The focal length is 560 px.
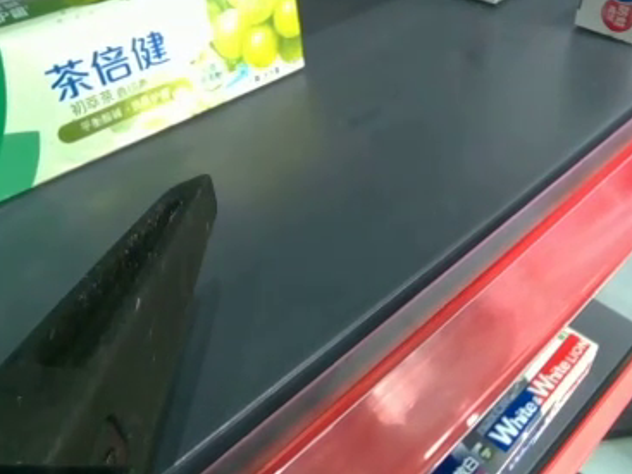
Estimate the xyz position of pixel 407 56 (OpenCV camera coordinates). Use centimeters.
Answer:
(4.5, -8.9, 27.4)

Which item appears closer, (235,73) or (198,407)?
(198,407)

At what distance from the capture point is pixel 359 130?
0.232 meters

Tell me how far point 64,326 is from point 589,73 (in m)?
0.247

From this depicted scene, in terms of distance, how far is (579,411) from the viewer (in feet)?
1.738

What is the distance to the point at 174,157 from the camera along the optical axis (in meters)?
0.227

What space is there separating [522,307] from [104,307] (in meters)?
0.145

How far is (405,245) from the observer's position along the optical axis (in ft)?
0.604

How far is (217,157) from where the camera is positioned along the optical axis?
224mm

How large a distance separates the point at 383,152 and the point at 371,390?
9.9cm

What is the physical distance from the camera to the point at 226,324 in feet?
0.547

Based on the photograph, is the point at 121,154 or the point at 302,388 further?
the point at 121,154

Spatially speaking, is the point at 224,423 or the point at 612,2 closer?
the point at 224,423

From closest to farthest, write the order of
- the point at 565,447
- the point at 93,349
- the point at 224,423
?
the point at 93,349, the point at 224,423, the point at 565,447

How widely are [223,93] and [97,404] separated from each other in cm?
18.8

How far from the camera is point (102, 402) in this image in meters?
0.082

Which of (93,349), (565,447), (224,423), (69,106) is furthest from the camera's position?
(565,447)

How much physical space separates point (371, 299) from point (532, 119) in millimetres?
116

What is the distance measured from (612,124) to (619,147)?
12 mm

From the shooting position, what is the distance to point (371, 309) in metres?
0.167

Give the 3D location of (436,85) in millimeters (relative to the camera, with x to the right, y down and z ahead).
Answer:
(55, -70, 253)

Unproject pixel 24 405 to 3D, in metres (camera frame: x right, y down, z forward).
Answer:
(-0.036, 0.021, 0.077)

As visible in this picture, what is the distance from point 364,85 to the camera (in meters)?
0.258
